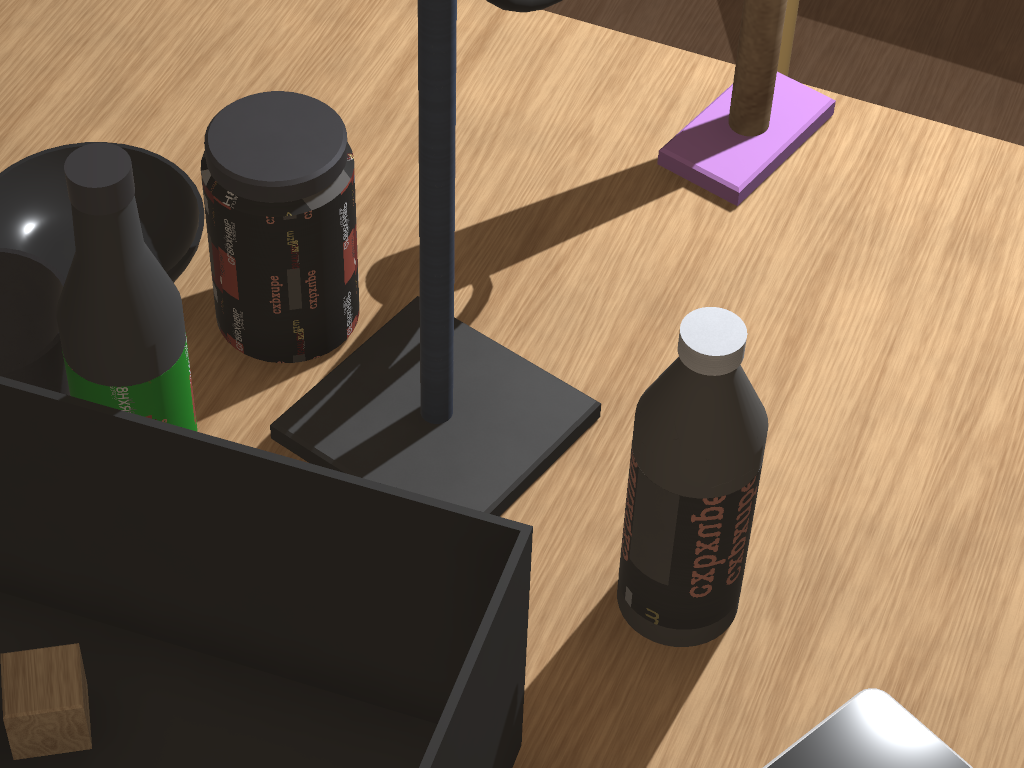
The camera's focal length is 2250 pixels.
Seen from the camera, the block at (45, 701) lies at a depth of 104.5 cm.
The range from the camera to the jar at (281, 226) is 116.0 cm.
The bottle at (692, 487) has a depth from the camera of 103.1 cm.
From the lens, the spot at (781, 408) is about 123.3 cm away.
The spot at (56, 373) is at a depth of 112.4 cm.
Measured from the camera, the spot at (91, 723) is 108.2 cm away.
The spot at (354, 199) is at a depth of 119.6 cm.
